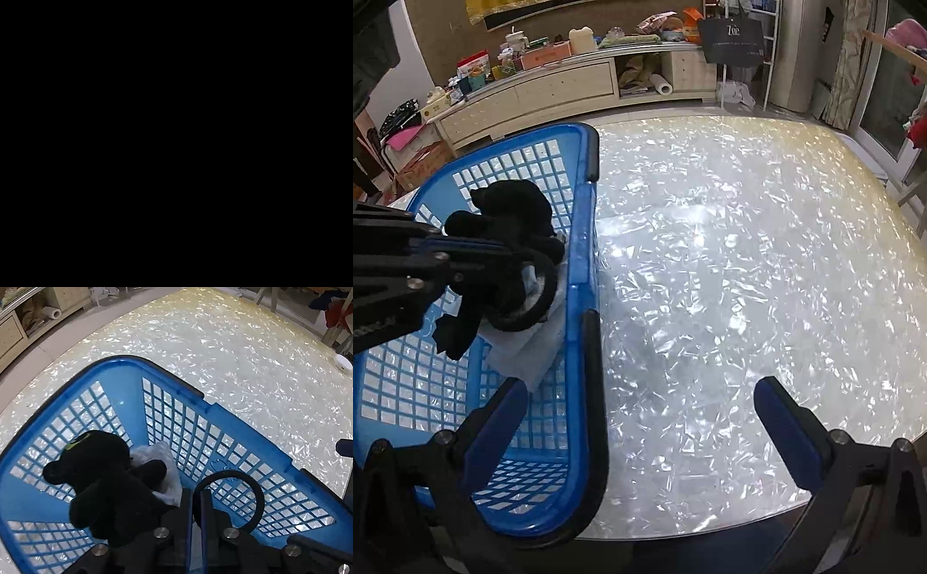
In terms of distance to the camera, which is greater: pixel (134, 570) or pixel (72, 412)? Pixel (72, 412)
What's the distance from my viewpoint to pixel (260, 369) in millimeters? 337 millimetres
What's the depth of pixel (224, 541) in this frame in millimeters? 72 millimetres
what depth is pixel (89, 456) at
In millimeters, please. 144 millimetres
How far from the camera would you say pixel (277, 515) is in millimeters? 158 millimetres
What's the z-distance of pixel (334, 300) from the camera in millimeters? 462 millimetres
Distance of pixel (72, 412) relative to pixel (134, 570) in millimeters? 128 millimetres
